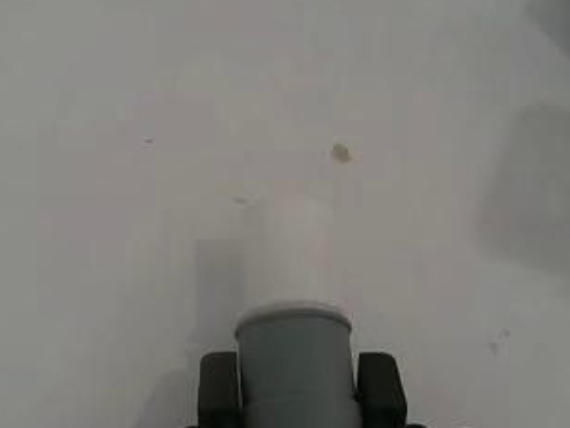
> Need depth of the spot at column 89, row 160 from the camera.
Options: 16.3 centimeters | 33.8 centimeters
16.3 centimeters
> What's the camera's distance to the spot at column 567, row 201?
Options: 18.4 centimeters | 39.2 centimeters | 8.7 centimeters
18.4 centimeters
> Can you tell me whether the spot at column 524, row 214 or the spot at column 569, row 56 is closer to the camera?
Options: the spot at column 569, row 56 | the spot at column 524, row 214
the spot at column 524, row 214
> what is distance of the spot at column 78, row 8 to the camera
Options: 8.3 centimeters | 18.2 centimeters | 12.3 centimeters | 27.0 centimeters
18.2 centimeters
